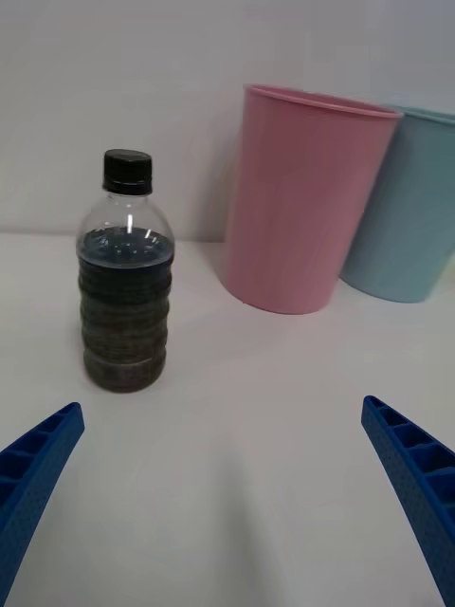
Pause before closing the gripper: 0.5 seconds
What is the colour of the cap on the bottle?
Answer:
The cap on the bottle is black.
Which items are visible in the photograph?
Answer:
The photograph shows a bottle of dark liquid, a pink bin, a light blue bin, a white surface, a pale wall and two blue gripper fingers.
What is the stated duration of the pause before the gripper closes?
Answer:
0.5 seconds
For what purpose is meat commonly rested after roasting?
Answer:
Meat is commonly rested after roasting so that it retains more of its juices when it is carved.
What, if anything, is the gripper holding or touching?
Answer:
The gripper is not holding or touching any object.
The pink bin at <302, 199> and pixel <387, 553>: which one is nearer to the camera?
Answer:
Pixel <387, 553>.
